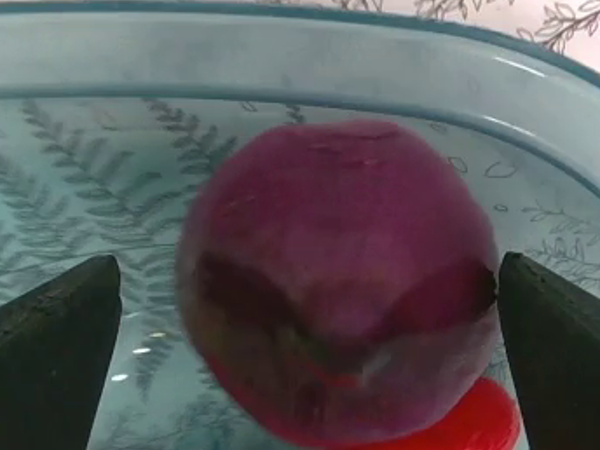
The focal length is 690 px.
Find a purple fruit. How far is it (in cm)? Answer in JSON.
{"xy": [339, 260], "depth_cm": 14.0}
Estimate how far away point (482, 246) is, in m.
0.156
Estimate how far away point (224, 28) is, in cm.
17.9
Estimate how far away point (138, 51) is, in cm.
18.2
